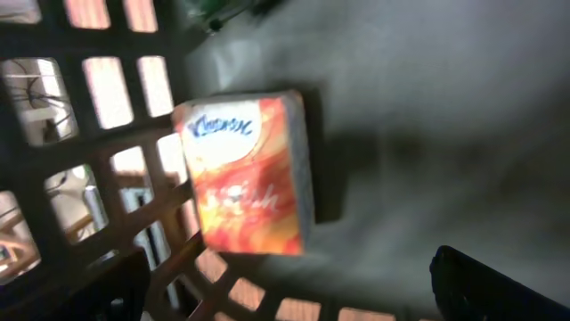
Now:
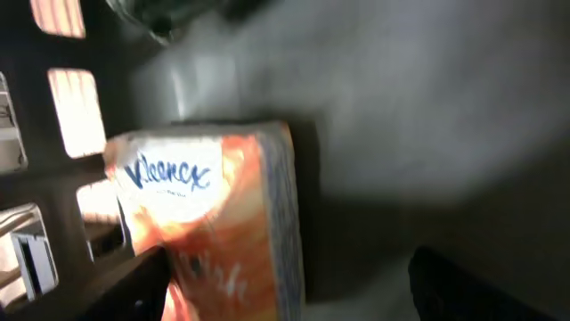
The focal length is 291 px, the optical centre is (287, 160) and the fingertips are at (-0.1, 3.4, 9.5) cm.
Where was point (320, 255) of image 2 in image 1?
[324, 185]
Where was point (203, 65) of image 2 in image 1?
[237, 49]
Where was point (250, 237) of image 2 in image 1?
[278, 166]
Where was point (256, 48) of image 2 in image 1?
[274, 35]
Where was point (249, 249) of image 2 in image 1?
[276, 174]
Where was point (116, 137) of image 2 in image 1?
[182, 104]
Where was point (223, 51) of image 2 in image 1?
[251, 38]
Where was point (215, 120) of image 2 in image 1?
[246, 91]
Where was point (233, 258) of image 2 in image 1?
[266, 181]
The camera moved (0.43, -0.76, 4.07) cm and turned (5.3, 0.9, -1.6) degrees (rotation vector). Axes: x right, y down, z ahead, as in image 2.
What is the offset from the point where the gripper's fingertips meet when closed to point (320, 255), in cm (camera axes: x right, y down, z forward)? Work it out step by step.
In image 1: (324, 185)
Lens distortion: small
With the camera's turn undone = (324, 185) rotated by (-5.3, -0.9, 1.6) degrees = (319, 213)
Disparity in y = 213 - 255 = -42 px
Pixels from centre = 213 - 160 = 53 px
Depth = (focal length * move down - pixels from centre * move ahead) / disparity = (291 * (-0.76) - 53 * 4.07) / (-42) = (-221.16 - 215.71) / (-42) = -436.87 / (-42) = 10.4 cm
Right of the camera = (x - centre x) * depth / focal length = (320 - 287) * 10.4 / 291 = 1.2 cm
Down from the camera = (y - centre y) * depth / focal length = (255 - 160) * 10.4 / 291 = 3.4 cm
From the fingertips = (right, down, depth) - fingertips = (1.2, 3.4, 10.4) - (-0.1, 3.4, 9.5) = (1.3, 0.0, 0.9) cm
If I closed now, would that point be between the fingertips? maybe
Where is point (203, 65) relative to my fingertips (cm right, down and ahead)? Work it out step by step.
In image 1: (237, 49)
Lens distortion: small
With the camera's turn undone = (237, 49) rotated by (-5.3, -0.9, 1.6) degrees = (237, 77)
Disparity in x = 237 - 203 = 34 px
Pixels from centre = 237 - 287 = -50 px
Depth = (focal length * move right - pixels from centre * move ahead) / disparity = (291 * 0.43 - (-50) * 4.07) / 34 = (125.13 - (-203.5)) / 34 = 328.63 / 34 = 9.7 cm
Right of the camera = (x - centre x) * depth / focal length = (203 - 287) * 9.7 / 291 = -2.8 cm
Down from the camera = (y - centre y) * depth / focal length = (65 - 160) * 9.7 / 291 = -3.2 cm
From the fingertips = (right, down, depth) - fingertips = (-2.8, -3.2, 9.7) - (-0.1, 3.4, 9.5) = (-2.7, -6.6, 0.2) cm
If I closed now, would that point be between the fingertips? no
